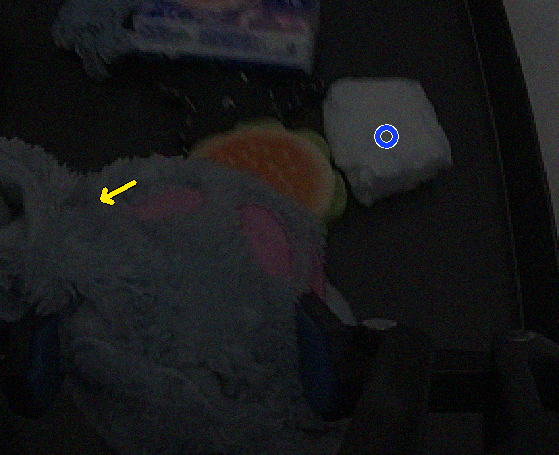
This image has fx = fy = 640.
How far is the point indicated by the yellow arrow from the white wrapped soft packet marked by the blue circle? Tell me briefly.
Best guess: 12.4 cm.
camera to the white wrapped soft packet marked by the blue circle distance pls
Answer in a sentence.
I'd say 22.0 cm.
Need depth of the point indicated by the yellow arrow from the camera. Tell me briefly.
12.3 cm.
